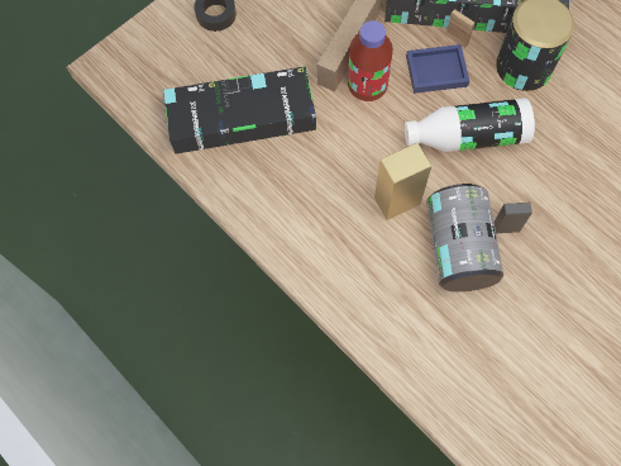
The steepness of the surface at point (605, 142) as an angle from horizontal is 0°.
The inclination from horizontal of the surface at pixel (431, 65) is 0°.
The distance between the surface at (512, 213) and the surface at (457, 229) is 70 millimetres.
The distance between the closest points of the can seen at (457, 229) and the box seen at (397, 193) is 8 millimetres.
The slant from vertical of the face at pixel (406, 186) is 0°.
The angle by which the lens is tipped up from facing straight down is 20°.
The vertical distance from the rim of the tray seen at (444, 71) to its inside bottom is 9 millimetres.
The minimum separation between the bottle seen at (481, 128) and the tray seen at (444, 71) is 45 millimetres.
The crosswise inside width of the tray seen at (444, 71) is 46 millimetres.
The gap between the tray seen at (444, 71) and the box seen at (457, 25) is 7 millimetres.
